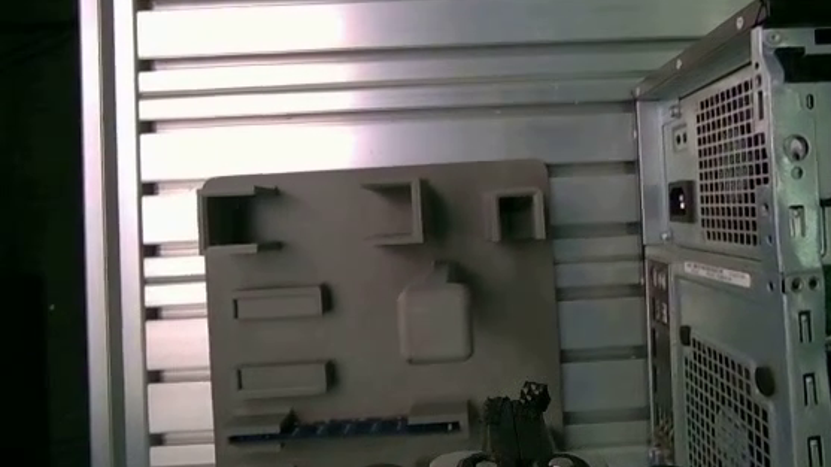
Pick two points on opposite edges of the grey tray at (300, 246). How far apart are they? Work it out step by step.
Real span ≈ 21.9 cm
Opposite edges: (209, 347), (558, 324)
Span in pixels = √((558 - 209)² + (347 - 324)²) = 350 px
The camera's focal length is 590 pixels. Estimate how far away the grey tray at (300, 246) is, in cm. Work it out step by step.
Distance from the camera = focal length · real span / span in pixels = 590 · 21.9 / 350 = 36.9 cm
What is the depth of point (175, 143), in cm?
37.9
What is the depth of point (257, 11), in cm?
38.3
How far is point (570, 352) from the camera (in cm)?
38.1
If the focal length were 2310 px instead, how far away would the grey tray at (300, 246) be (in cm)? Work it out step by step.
Distance from the camera = focal length · real span / span in pixels = 2310 · 21.9 / 350 = 144.5 cm
